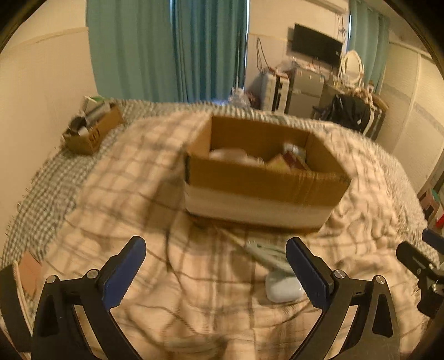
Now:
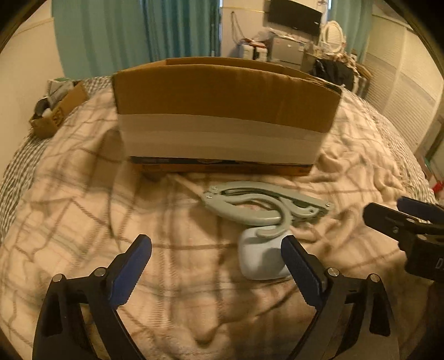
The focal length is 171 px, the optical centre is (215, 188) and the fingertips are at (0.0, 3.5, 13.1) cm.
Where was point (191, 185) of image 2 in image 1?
[234, 237]
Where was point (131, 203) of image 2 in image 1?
[185, 245]
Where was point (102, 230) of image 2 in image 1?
[160, 265]
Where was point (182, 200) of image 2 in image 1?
[227, 248]
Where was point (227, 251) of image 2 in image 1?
[257, 284]
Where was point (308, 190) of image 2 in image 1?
[316, 244]
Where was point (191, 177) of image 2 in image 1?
[234, 231]
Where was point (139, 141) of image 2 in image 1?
[199, 205]
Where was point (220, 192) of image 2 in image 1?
[255, 245]
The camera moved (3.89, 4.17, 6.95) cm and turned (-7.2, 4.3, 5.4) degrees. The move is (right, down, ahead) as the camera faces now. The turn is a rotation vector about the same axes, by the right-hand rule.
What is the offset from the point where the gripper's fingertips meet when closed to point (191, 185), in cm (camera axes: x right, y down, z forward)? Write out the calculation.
In image 1: (234, 237)
Lens distortion: small
Without the rotation = (234, 237) rotated by (7.2, -4.3, -5.4) degrees = (224, 213)
Disparity in x = 224 - 191 = 33 px
Pixels from centre = 224 - 215 = 9 px
Depth = (focal length × move right - pixels from centre × move ahead) / disparity = (171 × 3.89 - 9 × 6.95) / 33 = (665.19 - 62.55) / 33 = 602.64 / 33 = 18.3 cm
Right of the camera = (x - centre x) × depth / focal length = (191 - 215) × 18.3 / 171 = -2.6 cm
Down from the camera = (y - centre y) × depth / focal length = (185 - 188) × 18.3 / 171 = -0.3 cm
Offset = (right, down, depth) - fingertips = (-2.6, -0.3, 18.3) - (0.0, 3.5, 13.1) = (-2.6, -3.8, 5.2) cm
Between the fingers? no
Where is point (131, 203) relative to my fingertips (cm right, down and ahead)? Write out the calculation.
In image 1: (185, 245)
Lens distortion: too large to triangulate
Depth ≈ 17.6 cm
Right of the camera ≈ -9.5 cm
Down from the camera ≈ 1.6 cm
Offset = (right, down, depth) - fingertips = (-9.5, 1.6, 17.6) - (0.0, 3.5, 13.1) = (-9.5, -1.9, 4.5) cm
Between the fingers? no
